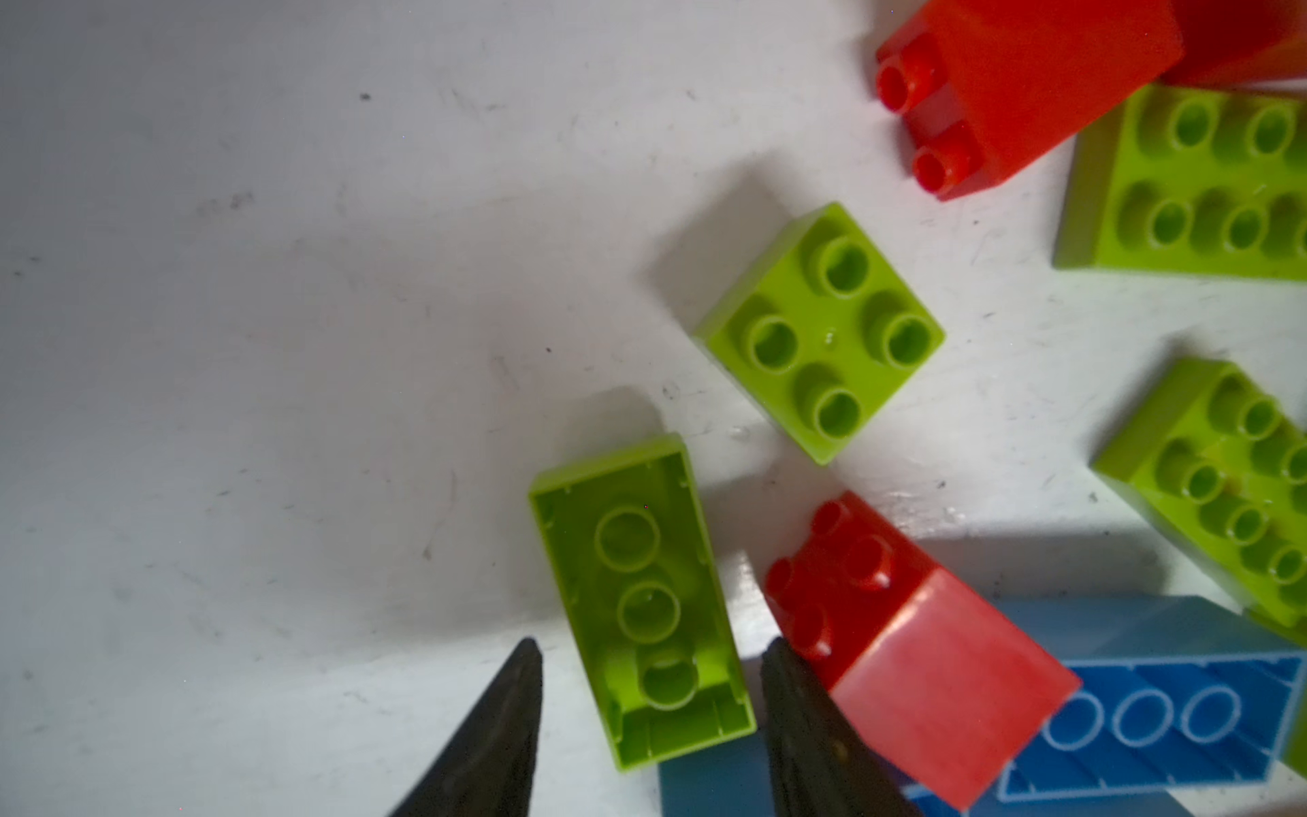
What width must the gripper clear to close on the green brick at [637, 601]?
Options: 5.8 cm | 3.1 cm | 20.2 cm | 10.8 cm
3.1 cm
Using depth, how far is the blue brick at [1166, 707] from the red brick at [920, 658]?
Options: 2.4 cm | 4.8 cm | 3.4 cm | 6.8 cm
6.8 cm
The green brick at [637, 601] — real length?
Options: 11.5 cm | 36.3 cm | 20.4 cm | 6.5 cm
6.5 cm
